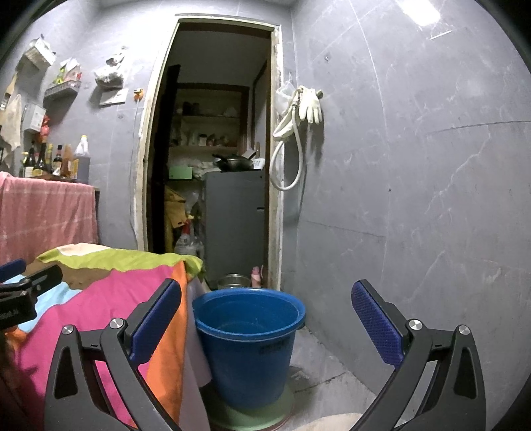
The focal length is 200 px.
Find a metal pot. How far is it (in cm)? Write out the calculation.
Position in the image: (229, 163)
Opposite edges: (214, 163), (252, 161)
Apparent size = √((252 - 214)² + (163 - 161)²) = 38 px
Physical size ≈ 30.6 cm
Depth = focal length · physical size / apparent size = 200 · 30.6 / 38 = 161.1 cm
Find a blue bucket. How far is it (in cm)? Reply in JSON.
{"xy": [248, 328], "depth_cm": 55.4}
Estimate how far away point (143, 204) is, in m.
0.882
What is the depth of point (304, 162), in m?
1.007
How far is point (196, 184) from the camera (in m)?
2.040
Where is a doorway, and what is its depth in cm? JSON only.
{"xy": [209, 105], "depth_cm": 208.6}
